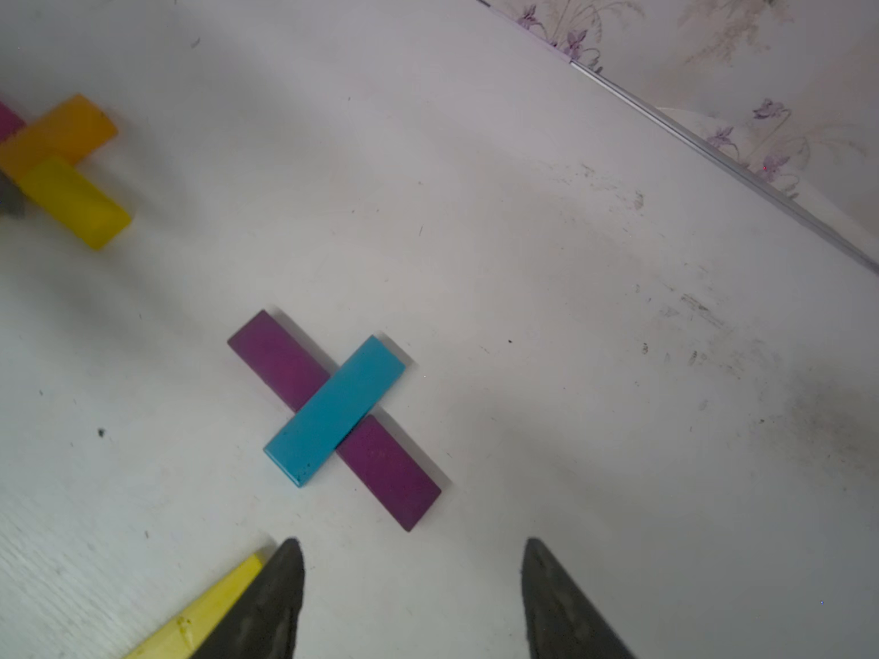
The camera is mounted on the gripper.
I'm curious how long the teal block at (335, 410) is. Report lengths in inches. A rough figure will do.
4 in
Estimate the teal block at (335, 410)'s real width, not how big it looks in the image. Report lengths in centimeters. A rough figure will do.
3 cm
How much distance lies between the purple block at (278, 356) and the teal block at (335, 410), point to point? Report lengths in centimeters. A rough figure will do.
5 cm
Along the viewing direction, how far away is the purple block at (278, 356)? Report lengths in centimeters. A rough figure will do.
24 cm
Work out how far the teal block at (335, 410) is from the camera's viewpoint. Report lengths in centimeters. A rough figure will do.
23 cm
